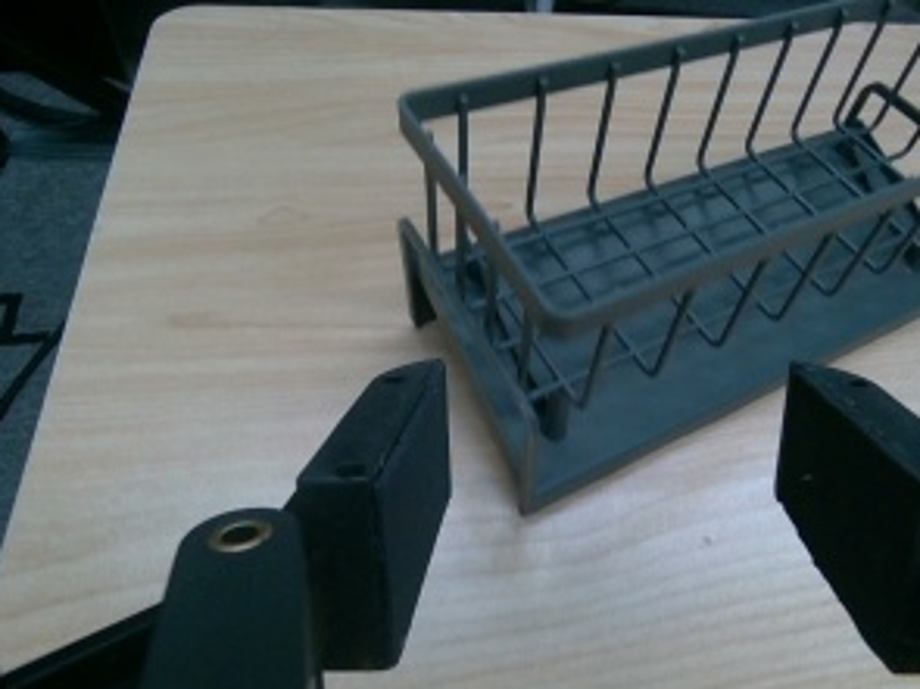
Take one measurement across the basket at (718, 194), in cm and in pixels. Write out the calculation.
Real span ≈ 13.7 cm
Opposite edges: (675, 42), (833, 354)
Apparent span = √((833 − 675)² + (354 − 42)²) = 350 px
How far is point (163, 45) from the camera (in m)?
0.362
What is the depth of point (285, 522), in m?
0.070
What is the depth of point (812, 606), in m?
0.228
